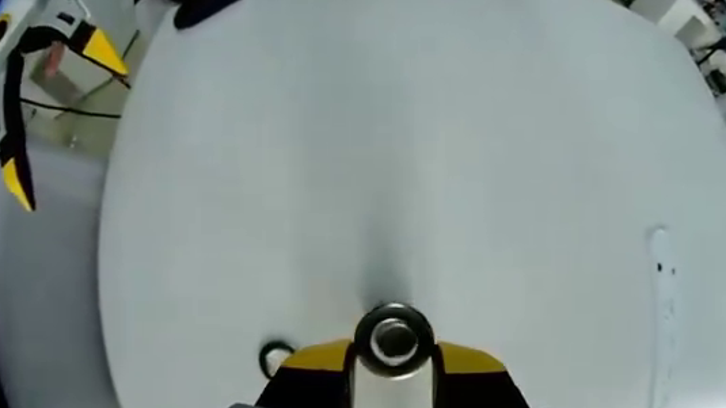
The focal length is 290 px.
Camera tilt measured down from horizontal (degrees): 74°
